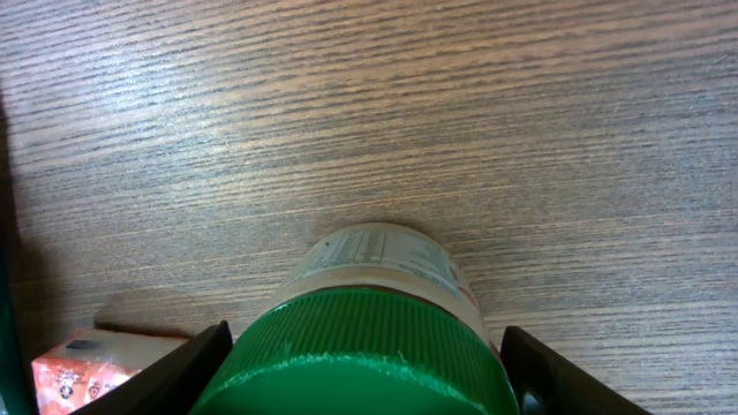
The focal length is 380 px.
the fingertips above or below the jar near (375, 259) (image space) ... below
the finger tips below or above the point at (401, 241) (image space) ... below
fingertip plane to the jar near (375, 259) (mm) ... 11
